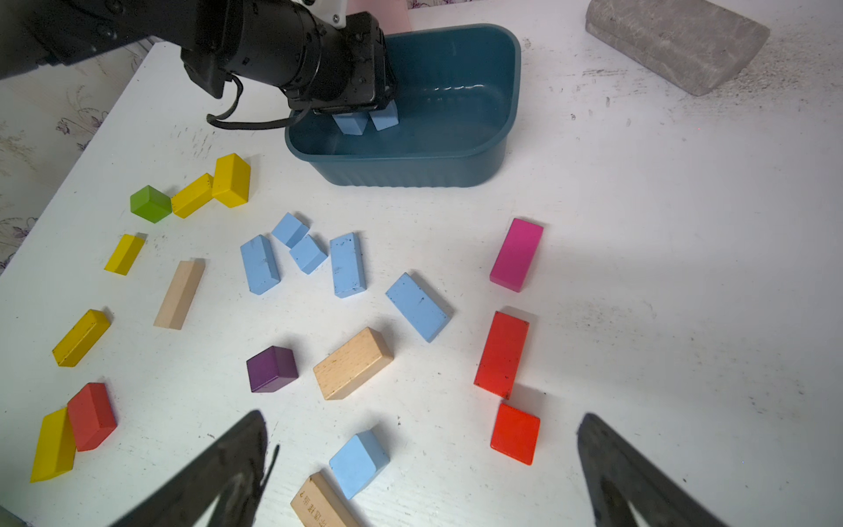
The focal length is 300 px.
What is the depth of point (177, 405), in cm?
31.0
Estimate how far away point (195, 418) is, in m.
0.300
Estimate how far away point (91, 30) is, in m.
0.146
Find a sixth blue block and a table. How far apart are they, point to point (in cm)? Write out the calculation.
Sixth blue block: at (359, 463), depth ≈ 22.7 cm
Table: at (639, 273), depth ≈ 25.5 cm
Difference in the image plane ≈ 27.1 cm
Depth difference = 25.5 - 22.7 = 2.8 cm
Distance = √(difference in the image plane² + depth difference²) = √(27.1² + 2.8²) = 27.2 cm
